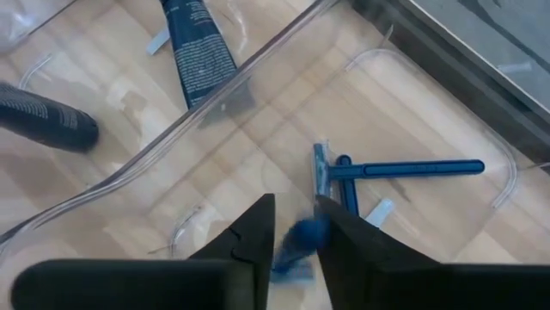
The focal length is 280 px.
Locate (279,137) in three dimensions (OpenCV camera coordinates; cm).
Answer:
(0.5, -1.4, 20.2)

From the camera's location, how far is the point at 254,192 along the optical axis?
0.638 ft

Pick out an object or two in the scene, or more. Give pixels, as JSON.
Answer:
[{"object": "blue razor", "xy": [296, 245]}]

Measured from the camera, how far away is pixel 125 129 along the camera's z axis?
0.670 ft

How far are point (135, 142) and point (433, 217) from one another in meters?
0.22

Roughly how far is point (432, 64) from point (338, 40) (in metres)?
0.07

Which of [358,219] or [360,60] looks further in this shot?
[360,60]

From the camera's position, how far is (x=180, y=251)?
0.19 meters

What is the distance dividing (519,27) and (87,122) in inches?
12.76

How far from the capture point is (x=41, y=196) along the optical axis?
195 millimetres

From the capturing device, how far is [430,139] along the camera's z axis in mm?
200

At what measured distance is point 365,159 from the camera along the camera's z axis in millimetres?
197

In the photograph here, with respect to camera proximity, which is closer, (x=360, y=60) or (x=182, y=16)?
(x=182, y=16)

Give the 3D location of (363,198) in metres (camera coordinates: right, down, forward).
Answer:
(0.063, 0.029, 0.192)

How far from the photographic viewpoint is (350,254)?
0.07 m

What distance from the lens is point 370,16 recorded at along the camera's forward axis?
0.701 ft

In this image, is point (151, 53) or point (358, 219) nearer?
point (358, 219)

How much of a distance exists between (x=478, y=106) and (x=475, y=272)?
21.1 centimetres
